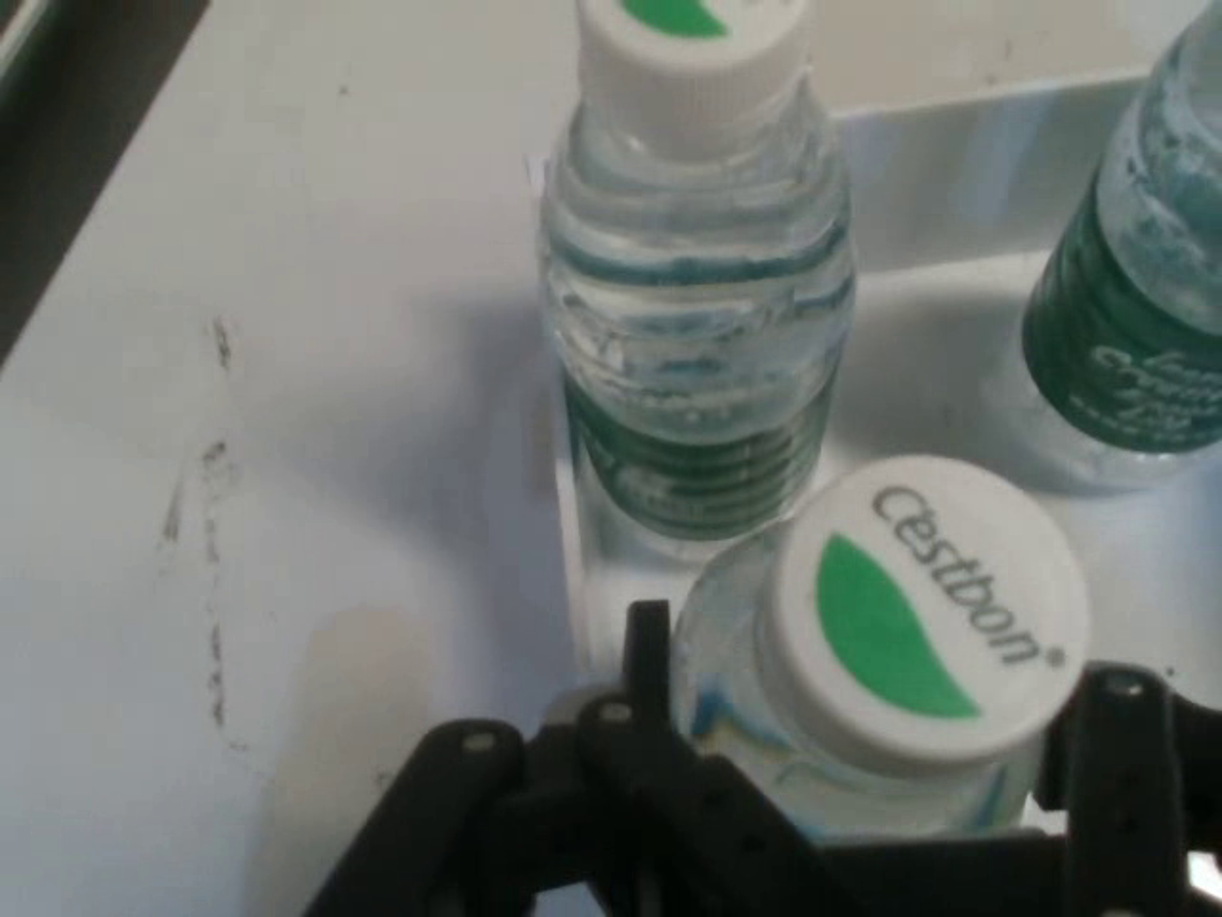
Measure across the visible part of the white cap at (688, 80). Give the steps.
True span ≈ 2.9 cm
Edges: (583, 80), (799, 80)
Span in pixels = 799 - 583 = 216 px
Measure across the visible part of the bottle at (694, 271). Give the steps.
True span ≈ 5.6 cm
Edges: (541, 271), (852, 271)
Span in pixels = 852 - 541 = 311 px
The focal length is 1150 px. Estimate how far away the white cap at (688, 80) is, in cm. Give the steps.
Distance = focal length · true span / span in pixels = 1150 · 2.9 / 216 = 15.4 cm
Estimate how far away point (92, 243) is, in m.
0.371
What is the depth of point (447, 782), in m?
0.123
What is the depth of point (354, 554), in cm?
32.6
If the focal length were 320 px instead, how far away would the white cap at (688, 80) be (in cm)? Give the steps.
Distance = focal length · true span / span in pixels = 320 · 2.9 / 216 = 4.3 cm
